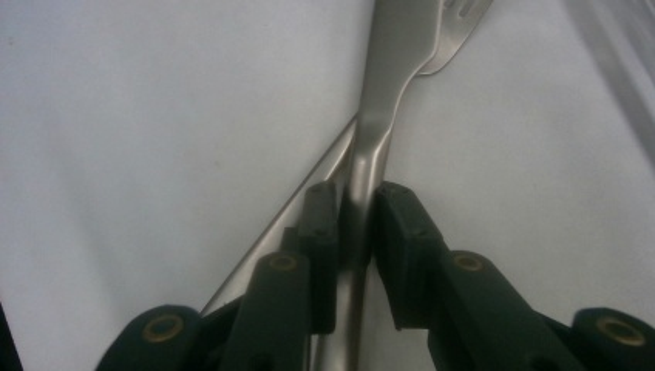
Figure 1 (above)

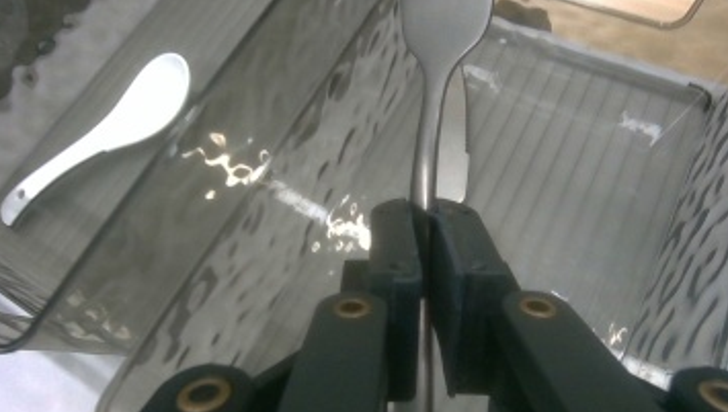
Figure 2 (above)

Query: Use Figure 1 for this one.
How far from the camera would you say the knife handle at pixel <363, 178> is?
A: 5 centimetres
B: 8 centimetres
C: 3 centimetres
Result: B
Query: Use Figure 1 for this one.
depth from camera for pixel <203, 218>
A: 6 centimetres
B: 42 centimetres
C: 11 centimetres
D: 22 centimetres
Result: C
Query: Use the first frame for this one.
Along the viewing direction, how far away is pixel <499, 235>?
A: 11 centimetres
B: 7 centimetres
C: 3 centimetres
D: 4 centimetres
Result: A
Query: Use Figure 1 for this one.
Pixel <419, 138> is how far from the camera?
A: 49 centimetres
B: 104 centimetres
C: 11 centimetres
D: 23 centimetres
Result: C
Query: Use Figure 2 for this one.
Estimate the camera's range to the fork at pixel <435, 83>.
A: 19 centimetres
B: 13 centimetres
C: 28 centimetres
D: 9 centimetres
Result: D
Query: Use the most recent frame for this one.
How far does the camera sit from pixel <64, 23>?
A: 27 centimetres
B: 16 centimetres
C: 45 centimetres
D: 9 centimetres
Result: A
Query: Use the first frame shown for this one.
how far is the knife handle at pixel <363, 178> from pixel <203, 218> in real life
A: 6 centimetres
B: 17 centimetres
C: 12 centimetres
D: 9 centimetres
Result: A
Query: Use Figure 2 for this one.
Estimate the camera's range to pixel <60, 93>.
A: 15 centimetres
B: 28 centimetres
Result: B
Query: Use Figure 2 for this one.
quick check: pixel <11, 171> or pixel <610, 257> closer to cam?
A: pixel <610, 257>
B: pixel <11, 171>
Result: A
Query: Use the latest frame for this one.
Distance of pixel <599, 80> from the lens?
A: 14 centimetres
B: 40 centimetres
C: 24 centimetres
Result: C
